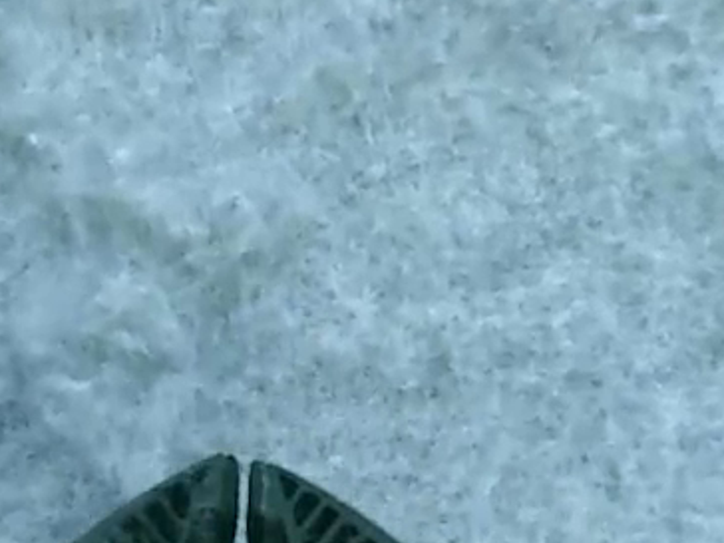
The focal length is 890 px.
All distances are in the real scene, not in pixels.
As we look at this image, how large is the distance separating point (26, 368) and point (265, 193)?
4.6cm

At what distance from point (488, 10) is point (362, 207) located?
0.04m

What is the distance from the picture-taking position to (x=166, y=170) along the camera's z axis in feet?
0.47

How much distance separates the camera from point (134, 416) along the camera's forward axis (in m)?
0.14

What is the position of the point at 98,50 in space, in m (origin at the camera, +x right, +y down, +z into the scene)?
(-0.043, -0.036, 0.147)

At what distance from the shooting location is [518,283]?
0.14 metres

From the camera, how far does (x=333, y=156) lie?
0.14 m

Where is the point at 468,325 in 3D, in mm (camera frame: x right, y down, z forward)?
(16, 8, 140)

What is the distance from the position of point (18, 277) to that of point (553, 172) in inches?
3.40

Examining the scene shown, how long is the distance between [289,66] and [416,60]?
21 mm

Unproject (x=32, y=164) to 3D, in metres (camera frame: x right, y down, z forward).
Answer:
(-0.053, -0.017, 0.143)

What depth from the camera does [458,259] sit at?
0.465ft

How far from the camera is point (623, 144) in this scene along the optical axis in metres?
0.15

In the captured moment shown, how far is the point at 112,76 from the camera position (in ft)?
0.48

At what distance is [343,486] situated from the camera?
135mm

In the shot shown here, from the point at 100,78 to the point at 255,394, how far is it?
5.8 cm

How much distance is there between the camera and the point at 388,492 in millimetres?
135

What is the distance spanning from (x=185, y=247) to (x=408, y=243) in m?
0.04
